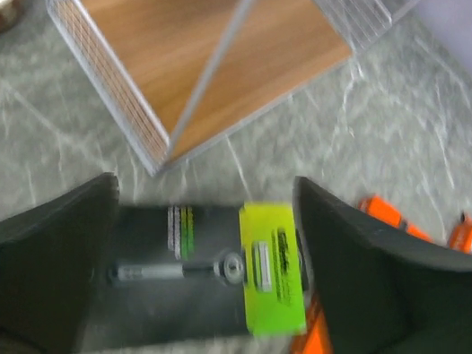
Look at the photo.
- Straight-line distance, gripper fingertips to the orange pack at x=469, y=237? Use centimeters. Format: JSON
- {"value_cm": 38}
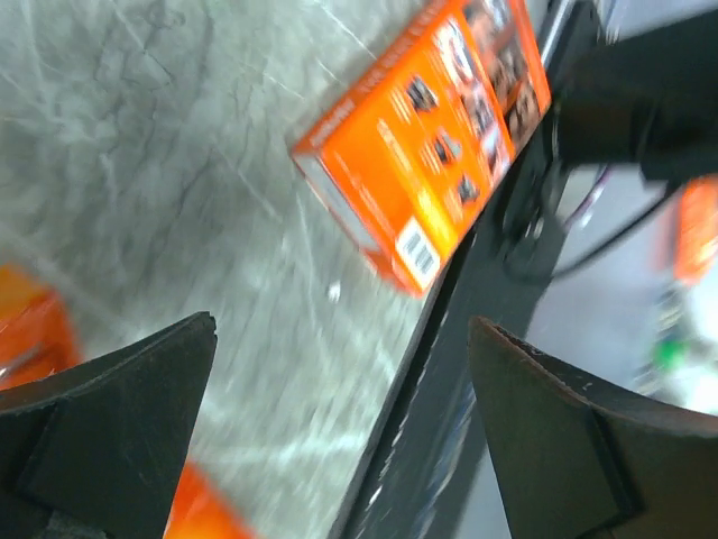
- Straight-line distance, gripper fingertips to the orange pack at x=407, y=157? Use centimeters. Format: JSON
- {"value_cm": 10}
